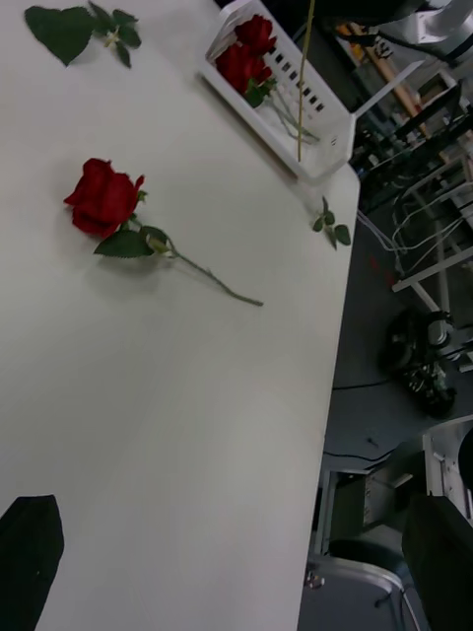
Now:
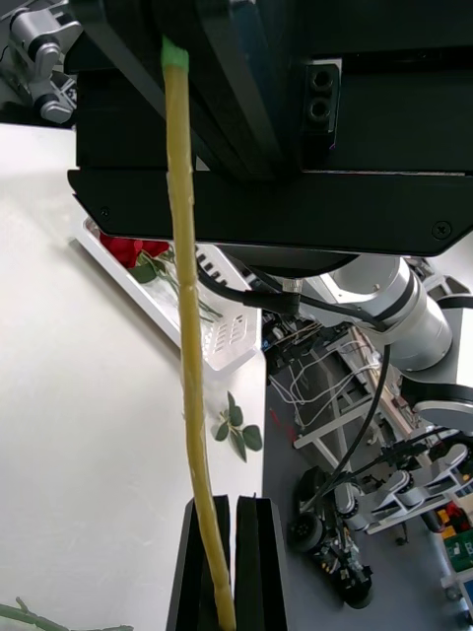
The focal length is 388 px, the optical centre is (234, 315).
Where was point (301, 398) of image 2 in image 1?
[403, 246]
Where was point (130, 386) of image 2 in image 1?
[250, 184]
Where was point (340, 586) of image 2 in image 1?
[424, 402]
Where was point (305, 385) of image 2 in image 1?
[409, 233]
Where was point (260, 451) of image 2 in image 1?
[349, 246]
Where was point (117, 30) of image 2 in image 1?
moved
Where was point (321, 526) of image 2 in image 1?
[411, 352]
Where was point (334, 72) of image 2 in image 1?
out of view
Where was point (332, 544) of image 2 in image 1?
[420, 369]
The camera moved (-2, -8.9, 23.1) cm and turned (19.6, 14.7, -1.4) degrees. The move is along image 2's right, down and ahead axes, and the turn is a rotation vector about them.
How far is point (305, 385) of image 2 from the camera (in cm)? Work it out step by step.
Same point in image 1: (409, 233)
Lens distortion: small
Without the rotation = (409, 233) rotated by (-19.6, -14.7, 1.4) degrees = (298, 372)
Shift in y = 372 - 385 = -13 px
Pixels from centre = 372 - 315 = 57 px
Depth = (focal length · move down - pixels from centre · move ahead) / shift = (388 · (-8.9) - 57 · 23.1) / (-13) = (-3453.2 - 1316.7) / (-13) = -4769.9 / (-13) = 366.9 cm
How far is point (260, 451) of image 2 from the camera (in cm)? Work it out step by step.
Same point in image 1: (349, 246)
Lens distortion: small
Without the rotation = (349, 246) rotated by (-19.6, -14.7, 1.4) degrees = (245, 382)
Shift in y = 382 - 451 = -69 px
Pixels from centre = 382 - 315 = 67 px
Depth = (focal length · move down - pixels from centre · move ahead) / shift = (388 · (-8.9) - 67 · 23.1) / (-69) = (-3453.2 - 1547.7) / (-69) = -5000.9 / (-69) = 72.5 cm
